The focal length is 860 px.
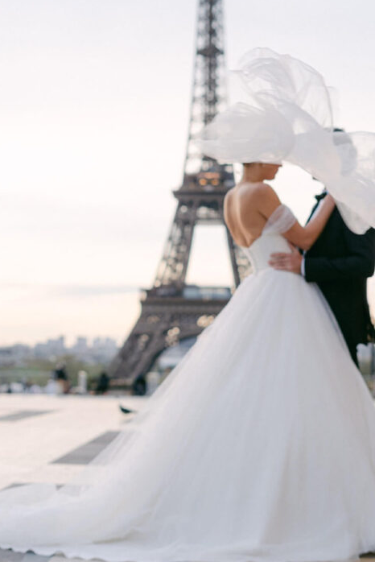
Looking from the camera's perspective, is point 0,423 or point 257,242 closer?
point 257,242

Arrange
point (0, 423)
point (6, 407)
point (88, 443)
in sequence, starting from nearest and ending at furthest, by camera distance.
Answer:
point (88, 443), point (0, 423), point (6, 407)

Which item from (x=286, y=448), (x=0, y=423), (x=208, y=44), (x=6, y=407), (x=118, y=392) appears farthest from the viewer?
(x=208, y=44)

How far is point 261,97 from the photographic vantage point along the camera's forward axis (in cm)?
387

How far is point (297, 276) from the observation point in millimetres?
3930

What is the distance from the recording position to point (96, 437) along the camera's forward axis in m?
8.93

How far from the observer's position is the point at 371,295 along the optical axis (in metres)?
4.12

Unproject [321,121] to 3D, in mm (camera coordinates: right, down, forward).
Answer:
(616, -730, 3952)

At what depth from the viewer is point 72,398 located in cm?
1858

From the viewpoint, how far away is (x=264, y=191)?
12.7 ft

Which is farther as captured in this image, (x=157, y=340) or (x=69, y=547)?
(x=157, y=340)

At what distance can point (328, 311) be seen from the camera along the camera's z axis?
397 centimetres

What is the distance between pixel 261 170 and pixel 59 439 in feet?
17.8

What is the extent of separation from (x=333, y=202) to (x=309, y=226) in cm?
16

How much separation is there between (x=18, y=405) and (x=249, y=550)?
12.6 metres

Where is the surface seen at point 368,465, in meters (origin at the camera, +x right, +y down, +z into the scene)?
(0.75, 0.77, 3.67)

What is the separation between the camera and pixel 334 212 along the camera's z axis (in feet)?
13.1

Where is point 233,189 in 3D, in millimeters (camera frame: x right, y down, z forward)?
(222, -438, 4133)

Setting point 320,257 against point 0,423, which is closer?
point 320,257

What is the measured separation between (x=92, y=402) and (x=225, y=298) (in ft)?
55.5

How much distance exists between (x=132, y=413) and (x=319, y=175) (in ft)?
28.7

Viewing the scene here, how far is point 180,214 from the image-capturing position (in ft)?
113

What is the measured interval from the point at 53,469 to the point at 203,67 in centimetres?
3257
